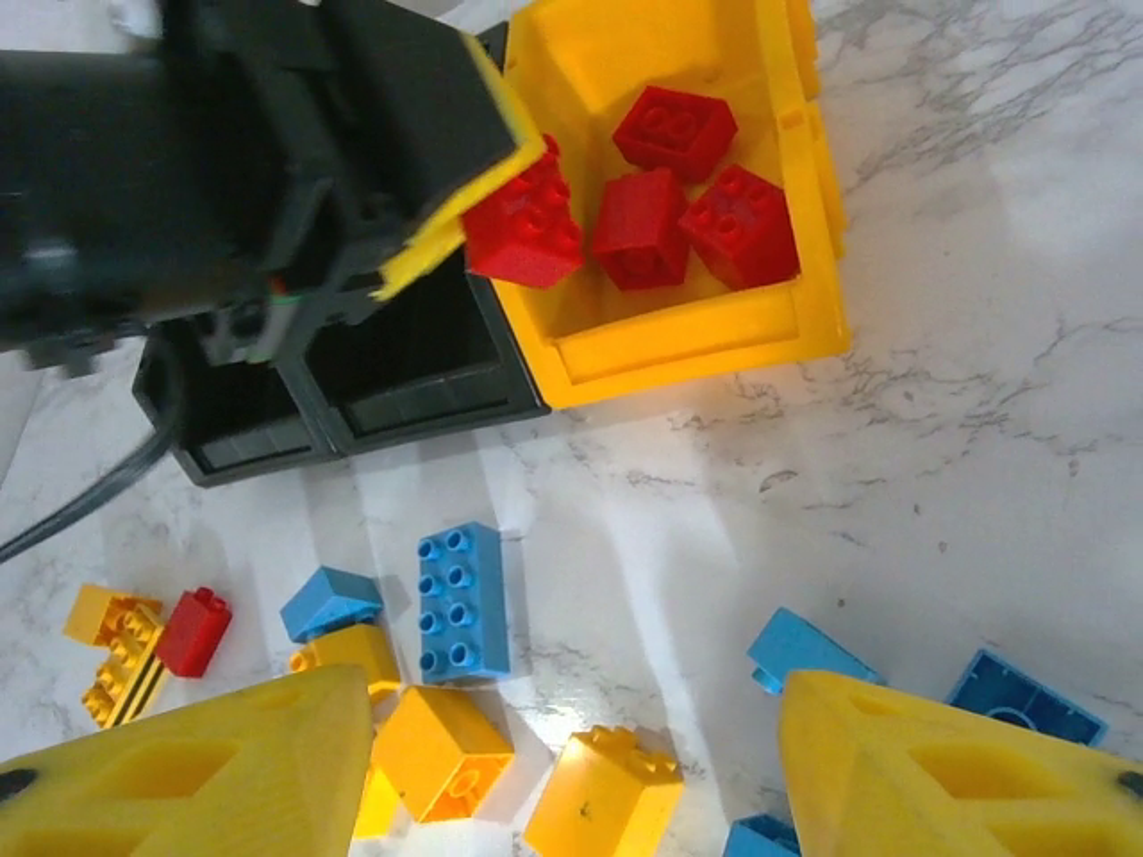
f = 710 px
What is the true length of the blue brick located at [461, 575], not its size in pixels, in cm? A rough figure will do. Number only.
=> 6
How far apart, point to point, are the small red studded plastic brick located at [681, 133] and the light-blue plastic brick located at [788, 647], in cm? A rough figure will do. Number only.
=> 23
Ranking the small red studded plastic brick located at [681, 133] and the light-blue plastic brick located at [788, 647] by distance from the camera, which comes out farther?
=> small red studded plastic brick
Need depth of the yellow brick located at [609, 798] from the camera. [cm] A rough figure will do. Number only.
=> 22
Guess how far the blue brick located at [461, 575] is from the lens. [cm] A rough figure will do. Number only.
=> 30
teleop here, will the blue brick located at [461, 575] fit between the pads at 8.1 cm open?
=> yes
